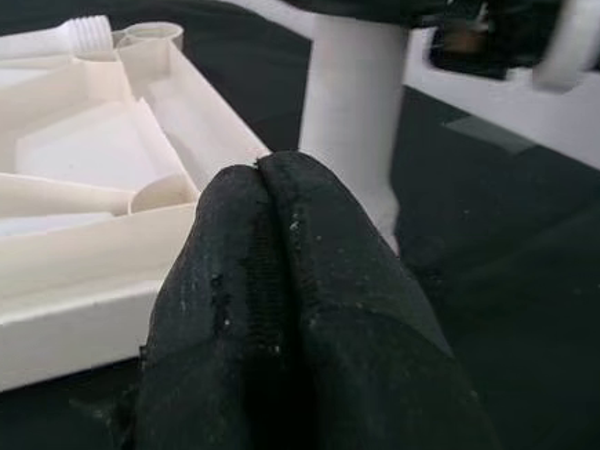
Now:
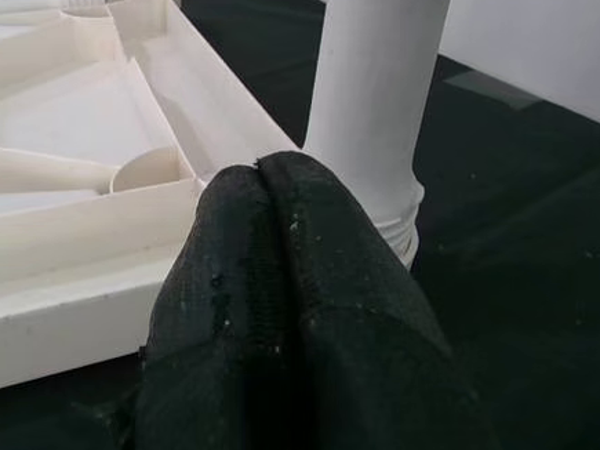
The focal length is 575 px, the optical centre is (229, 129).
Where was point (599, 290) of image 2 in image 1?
[583, 326]
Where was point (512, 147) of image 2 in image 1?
[507, 189]
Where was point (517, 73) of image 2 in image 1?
[514, 119]
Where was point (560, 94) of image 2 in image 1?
[554, 139]
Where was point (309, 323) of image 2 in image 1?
on the gripper
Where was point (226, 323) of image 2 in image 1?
on the gripper
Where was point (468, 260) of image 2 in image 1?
[458, 294]
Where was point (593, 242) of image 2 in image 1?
[581, 280]
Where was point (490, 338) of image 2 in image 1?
[476, 368]
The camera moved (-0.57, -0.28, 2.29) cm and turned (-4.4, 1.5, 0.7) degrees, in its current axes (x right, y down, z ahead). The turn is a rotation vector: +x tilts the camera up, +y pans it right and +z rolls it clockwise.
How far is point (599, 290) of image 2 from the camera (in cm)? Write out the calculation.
Match in image 1: (583, 326)
Lens distortion: small
With the camera's turn undone = (583, 326) rotated by (4.4, -1.5, -0.7) degrees = (557, 271)
Shift in x = 557 - 599 = -42 px
Pixels from centre = 557 - 229 = 328 px
Depth = (focal length * move right - pixels from centre * move ahead) / shift = (575 * (-0.57) - 328 * 2.29) / (-42) = (-327.75 - 751.12) / (-42) = -1078.87 / (-42) = 25.7 cm
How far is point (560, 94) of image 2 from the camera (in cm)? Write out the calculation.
Match in image 1: (554, 139)
Lens distortion: small
With the camera's turn undone = (554, 139) rotated by (4.4, -1.5, -0.7) degrees = (535, 91)
Shift in x = 535 - 560 = -25 px
Pixels from centre = 535 - 229 = 306 px
Depth = (focal length * move right - pixels from centre * move ahead) / shift = (575 * (-0.57) - 306 * 2.29) / (-25) = (-327.75 - 700.74) / (-25) = -1028.49 / (-25) = 41.1 cm
